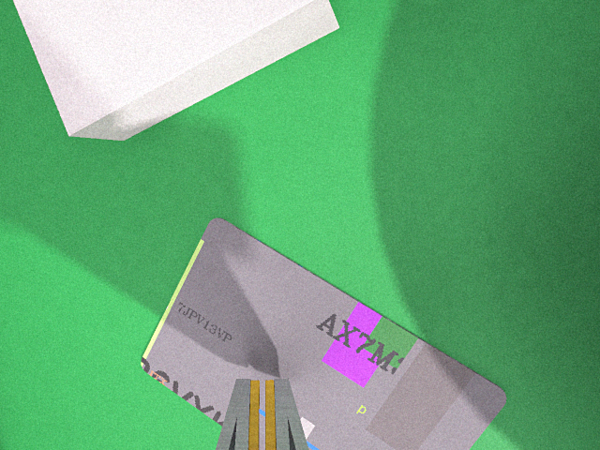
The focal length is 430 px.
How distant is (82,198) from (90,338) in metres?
0.044

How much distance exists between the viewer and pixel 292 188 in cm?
11.2

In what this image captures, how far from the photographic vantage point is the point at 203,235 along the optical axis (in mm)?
118

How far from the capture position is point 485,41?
0.098 m

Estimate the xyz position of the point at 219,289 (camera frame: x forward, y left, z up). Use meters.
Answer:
(0.119, 0.022, -0.018)

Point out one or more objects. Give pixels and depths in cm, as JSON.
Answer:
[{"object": "card", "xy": [313, 346], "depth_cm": 11.5}]

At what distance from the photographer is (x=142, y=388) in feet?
0.425

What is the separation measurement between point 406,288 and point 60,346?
0.109 m

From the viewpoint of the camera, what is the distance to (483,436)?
0.110 metres

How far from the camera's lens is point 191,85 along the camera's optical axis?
0.100 metres

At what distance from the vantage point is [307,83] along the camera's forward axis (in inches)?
4.22

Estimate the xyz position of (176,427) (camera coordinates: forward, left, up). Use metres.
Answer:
(0.129, 0.037, -0.061)

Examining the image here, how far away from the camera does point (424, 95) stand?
0.336 ft

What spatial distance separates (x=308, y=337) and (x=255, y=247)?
0.028 metres

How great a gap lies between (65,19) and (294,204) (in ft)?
0.224

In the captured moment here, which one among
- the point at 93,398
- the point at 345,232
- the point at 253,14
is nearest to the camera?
the point at 253,14

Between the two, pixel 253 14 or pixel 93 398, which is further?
pixel 93 398
